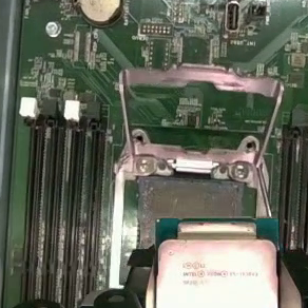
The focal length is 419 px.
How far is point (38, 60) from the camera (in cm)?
21.2
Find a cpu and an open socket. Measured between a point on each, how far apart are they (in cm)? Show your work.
Cpu: at (215, 291), depth ≈ 14.1 cm
Open socket: at (190, 200), depth ≈ 20.5 cm
Gap across the image ≈ 1.9 cm
Depth gap = 20.5 - 14.1 = 6.4 cm
Straight-line distance = sqrt(gap across the image^2 + depth gap^2) = sqrt(1.9^2 + 6.4^2) = 6.7 cm
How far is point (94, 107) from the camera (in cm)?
19.4
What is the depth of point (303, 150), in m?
0.207
